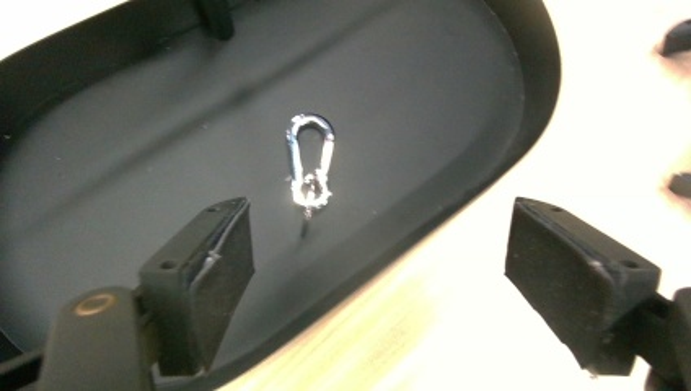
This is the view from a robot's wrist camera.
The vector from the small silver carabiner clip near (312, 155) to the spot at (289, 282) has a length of 0.063 meters.
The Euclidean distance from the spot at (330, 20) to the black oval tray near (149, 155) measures 0.119 meters.
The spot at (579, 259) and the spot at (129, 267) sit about 0.167 meters from each other.
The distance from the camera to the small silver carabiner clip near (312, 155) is 0.180 meters.
